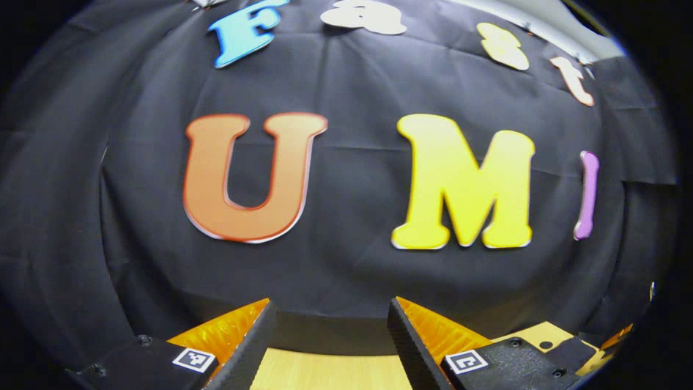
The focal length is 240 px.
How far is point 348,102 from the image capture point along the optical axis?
39.5cm

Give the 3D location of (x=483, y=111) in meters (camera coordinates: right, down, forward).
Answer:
(0.295, -0.209, 0.418)

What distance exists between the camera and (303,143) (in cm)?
38.1

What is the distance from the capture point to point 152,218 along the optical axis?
34.5cm

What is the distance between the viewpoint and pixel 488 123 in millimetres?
418

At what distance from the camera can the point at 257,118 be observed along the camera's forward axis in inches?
14.99

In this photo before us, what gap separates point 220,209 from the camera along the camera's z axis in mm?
365

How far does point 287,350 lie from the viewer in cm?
41.0

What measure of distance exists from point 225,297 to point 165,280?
0.504 feet

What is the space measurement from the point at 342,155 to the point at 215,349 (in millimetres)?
356

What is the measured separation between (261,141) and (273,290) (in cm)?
30.1

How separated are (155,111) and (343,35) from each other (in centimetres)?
45.0

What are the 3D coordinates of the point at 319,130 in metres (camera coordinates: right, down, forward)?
(-0.046, -0.126, 0.385)

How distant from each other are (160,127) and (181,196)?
0.18 meters

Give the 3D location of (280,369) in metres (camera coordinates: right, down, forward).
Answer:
(-0.133, 0.405, 0.340)

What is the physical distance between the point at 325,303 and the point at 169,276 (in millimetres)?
328

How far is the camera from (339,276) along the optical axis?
1.255 feet

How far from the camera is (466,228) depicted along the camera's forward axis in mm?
396
